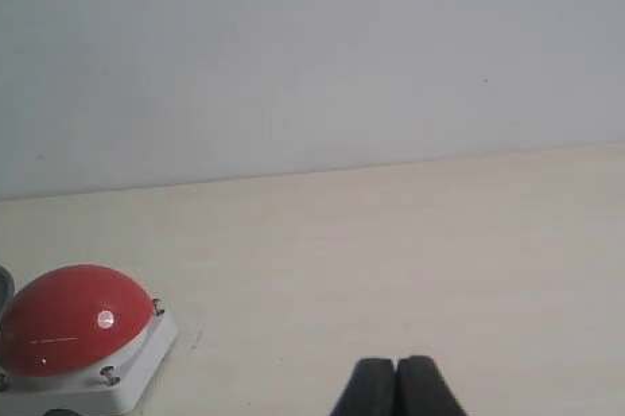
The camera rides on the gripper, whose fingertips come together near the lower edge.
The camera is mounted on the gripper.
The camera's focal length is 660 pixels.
Question: State whether the red button at (77, 314) appears left or right of the gripper. Answer in a sentence.
Answer: For alignment with the red button at (77, 314), the direction of travel is left.

Question: What forward distance along the gripper's axis separates the fingertips from the red button at (77, 314)? Answer in a sentence.
Answer: The gripper's remaining advance to be level with the red button at (77, 314) is 24.8 cm.

